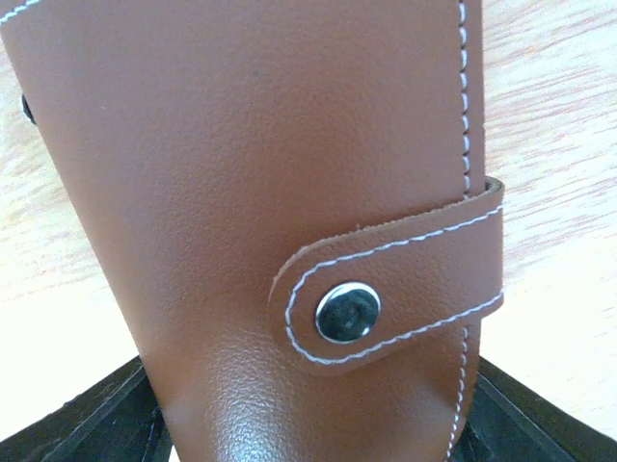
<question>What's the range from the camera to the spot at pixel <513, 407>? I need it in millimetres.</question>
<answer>around 62 mm</answer>
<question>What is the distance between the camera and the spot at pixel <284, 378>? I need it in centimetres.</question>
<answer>around 6.3 cm</answer>
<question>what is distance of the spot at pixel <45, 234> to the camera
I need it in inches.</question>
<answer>around 3.5 in</answer>
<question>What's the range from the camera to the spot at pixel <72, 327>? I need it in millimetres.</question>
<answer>around 99 mm</answer>
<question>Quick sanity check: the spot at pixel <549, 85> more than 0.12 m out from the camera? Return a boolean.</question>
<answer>false</answer>
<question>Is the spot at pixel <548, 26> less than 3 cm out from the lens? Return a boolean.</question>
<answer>false</answer>
